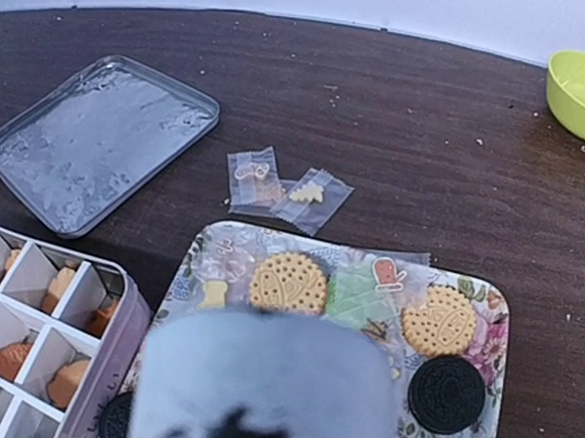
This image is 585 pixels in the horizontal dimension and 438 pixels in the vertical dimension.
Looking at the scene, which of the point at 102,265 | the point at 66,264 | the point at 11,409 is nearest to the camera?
the point at 11,409

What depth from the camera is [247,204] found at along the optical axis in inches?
13.29

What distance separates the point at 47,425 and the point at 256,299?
0.513 feet

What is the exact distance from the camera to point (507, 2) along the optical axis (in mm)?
434

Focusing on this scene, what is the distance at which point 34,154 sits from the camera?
0.382 meters

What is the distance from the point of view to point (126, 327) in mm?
236

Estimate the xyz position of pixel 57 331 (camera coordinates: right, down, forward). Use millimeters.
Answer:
(-134, 64, 230)

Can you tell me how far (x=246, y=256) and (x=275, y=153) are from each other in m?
0.111

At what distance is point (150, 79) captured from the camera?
439 millimetres

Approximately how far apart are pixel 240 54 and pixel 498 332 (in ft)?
1.216

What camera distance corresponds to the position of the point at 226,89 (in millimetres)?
428

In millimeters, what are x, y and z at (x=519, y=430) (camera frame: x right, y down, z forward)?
(139, 127, 232)

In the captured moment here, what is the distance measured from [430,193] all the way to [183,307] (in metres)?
0.202

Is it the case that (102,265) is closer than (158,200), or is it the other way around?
(102,265)

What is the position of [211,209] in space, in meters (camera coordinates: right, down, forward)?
(-0.061, -0.007, 0.339)

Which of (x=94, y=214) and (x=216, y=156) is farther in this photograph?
(x=216, y=156)

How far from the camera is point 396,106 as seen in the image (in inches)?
15.99

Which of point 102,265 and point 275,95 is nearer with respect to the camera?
point 102,265

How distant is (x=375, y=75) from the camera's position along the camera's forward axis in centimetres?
43.6

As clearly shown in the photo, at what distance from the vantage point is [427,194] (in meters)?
0.342

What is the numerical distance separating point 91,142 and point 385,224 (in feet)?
0.887

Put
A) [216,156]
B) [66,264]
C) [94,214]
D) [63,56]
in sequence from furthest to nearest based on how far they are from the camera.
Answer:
[63,56] → [216,156] → [94,214] → [66,264]

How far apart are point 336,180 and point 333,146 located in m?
0.039
